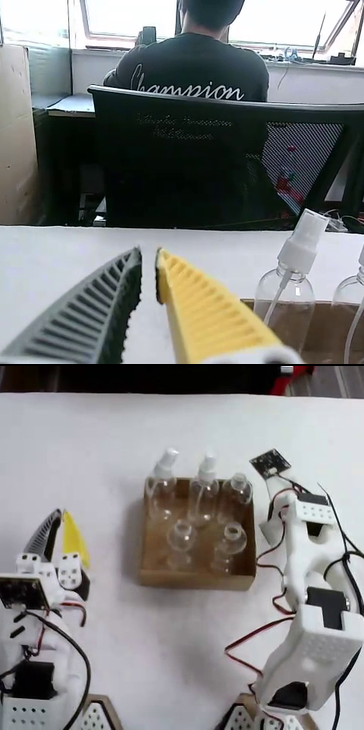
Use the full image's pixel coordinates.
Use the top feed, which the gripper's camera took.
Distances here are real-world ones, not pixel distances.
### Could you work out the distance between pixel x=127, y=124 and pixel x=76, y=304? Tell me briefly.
approx 2ft

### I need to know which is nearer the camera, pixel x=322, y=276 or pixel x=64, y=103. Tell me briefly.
Going with pixel x=322, y=276.

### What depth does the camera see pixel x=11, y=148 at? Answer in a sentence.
I'd estimate 5ft.

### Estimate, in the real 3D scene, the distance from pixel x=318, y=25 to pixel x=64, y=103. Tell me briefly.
About 7ft.

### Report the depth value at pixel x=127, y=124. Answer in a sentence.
The camera is 2ft from pixel x=127, y=124.

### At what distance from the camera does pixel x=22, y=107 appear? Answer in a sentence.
Its depth is about 5ft.

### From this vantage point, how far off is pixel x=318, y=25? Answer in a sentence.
It's 9ft away.

